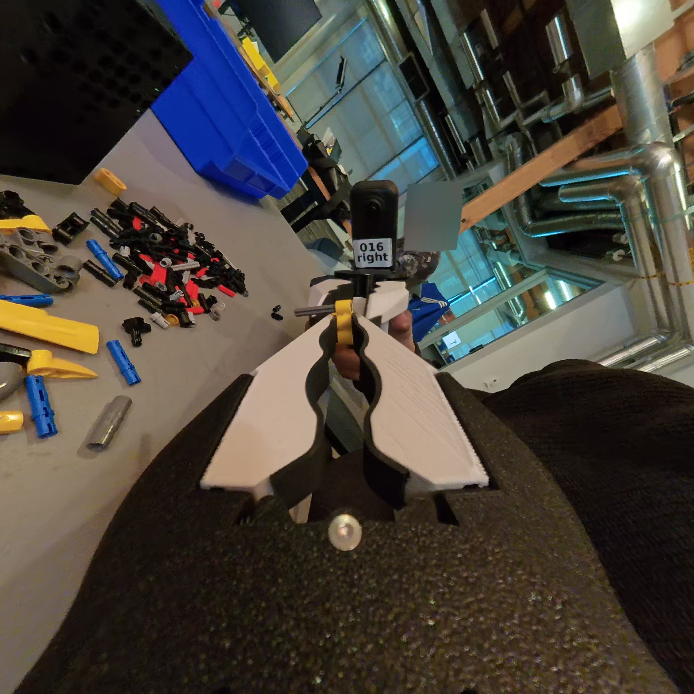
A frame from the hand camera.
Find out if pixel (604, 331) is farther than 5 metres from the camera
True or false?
False.

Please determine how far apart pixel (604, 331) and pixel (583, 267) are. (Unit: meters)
0.84 metres.

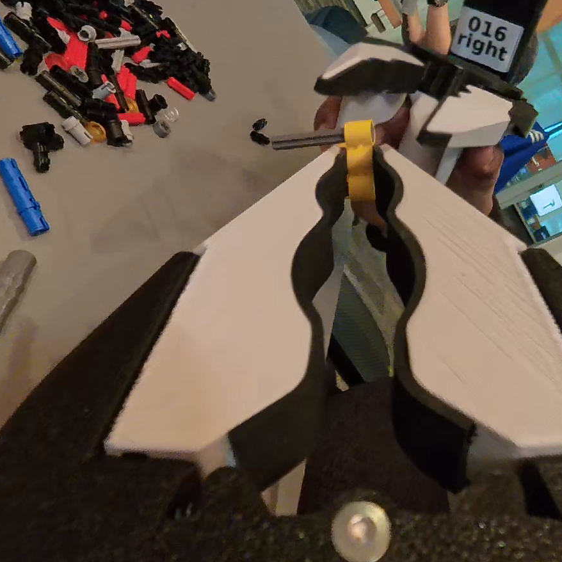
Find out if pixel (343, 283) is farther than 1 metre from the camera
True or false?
False.

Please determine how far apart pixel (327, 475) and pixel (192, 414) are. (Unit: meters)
0.19 metres.

